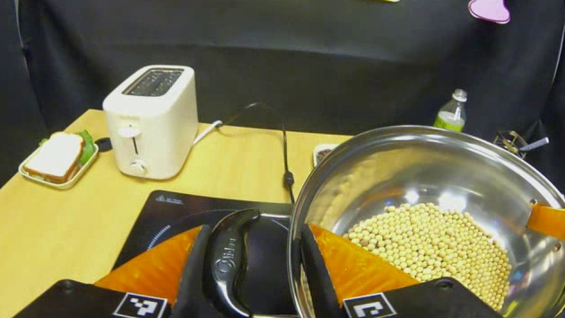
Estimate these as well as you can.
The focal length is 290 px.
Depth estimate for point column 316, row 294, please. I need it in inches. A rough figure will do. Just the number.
4
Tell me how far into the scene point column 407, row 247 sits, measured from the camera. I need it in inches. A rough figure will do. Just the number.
8
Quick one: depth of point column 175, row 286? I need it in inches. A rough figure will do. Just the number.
4
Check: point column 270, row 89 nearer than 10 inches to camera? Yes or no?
No
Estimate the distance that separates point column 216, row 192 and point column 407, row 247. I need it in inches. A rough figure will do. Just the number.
13
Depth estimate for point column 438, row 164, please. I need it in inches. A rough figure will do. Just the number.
10
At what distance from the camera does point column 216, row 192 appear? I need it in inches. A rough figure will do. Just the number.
18
